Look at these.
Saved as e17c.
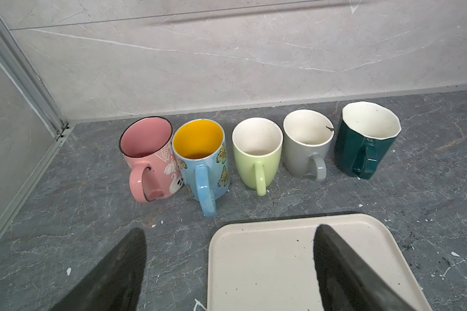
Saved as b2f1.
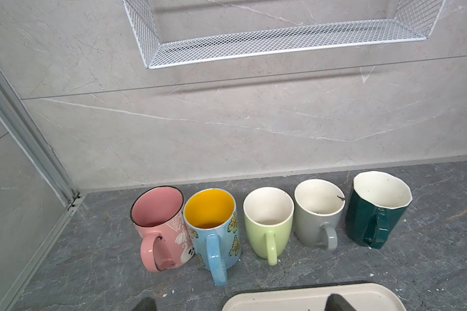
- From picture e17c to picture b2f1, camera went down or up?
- Up.
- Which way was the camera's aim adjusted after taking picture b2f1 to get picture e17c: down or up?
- Down.
